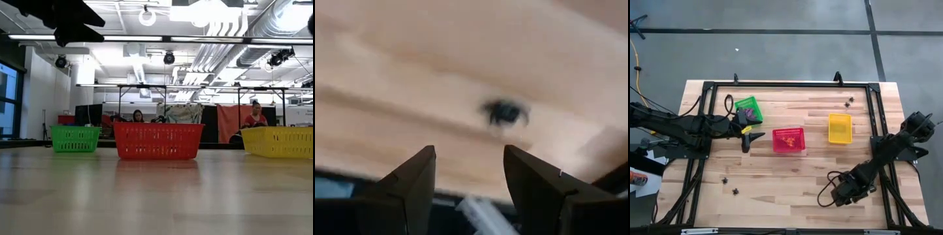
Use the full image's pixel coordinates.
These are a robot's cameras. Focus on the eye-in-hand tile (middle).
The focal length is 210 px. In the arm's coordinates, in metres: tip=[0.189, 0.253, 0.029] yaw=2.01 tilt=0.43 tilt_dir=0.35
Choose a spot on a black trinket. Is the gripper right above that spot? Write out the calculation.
Black trinket: pixel (504, 112)
Going straight down, the gripper lands at: (471, 106)
Offset right in the image ≈ 0.021 m
Offset up in the image ≈ -0.002 m
Image right, in the arm's axes = (cos(yaw), sin(yaw)) = (cos(2.01), sin(2.01)) = (-0.425, 0.905)
Image up, in the arm's axes = (-sin(yaw), cos(yaw)) = (-0.905, -0.425)
Move = offset right * image right + offset up * image up = 0.021 * (-0.425, 0.905) + (-0.002) * (-0.905, -0.425) = (-0.007, 0.020) m
New position = tip + move = (0.189, 0.253) + (-0.007, 0.020) = (0.182, 0.273) m
Distance to move = sqrt((-0.007)^2 + 0.020^2) = 0.021 m
Lined up (within 0.02 m)? 0.021 >= 0.02, so no
